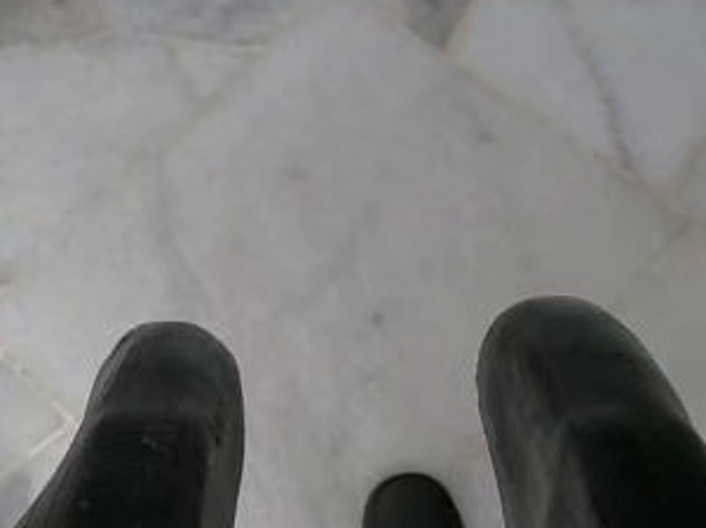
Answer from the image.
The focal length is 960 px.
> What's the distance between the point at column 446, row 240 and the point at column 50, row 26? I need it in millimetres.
332 millimetres
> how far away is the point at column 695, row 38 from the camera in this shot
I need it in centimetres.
72.0 centimetres
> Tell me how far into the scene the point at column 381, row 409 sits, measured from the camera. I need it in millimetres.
663 millimetres
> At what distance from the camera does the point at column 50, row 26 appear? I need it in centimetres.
70.6 centimetres
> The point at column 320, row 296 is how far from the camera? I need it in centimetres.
67.5 centimetres
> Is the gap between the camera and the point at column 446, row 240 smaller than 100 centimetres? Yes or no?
Yes
